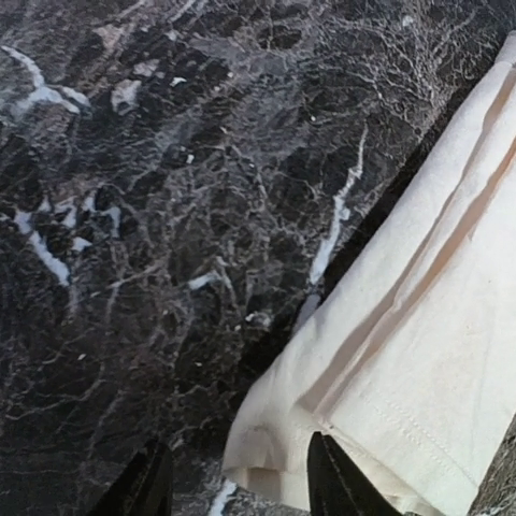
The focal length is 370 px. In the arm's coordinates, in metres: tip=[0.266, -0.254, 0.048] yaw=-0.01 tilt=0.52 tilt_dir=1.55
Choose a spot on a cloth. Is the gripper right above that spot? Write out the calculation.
Cloth: pixel (456, 300)
Spot straight below the gripper: (239, 433)
Offset right in the image ≈ 0.074 m
Offset up in the image ≈ 0.041 m
Image right, in the arm's axes = (cos(yaw), sin(yaw)) = (cos(-0.01), sin(-0.01)) = (1.000, -0.010)
Image up, in the arm's axes = (-sin(yaw), cos(yaw)) = (0.010, 1.000)
Move = offset right × image right + offset up × image up = 0.074 × (1.000, -0.010) + 0.041 × (0.010, 1.000) = (0.074, 0.040) m
Target = tip + move = (0.266, -0.254) + (0.074, 0.040) = (0.340, -0.214) m
Length of the move = √(0.074² + 0.040²) = 0.084 m
Lined up (within 0.02 m)? 0.084 ≥ 0.02, so no
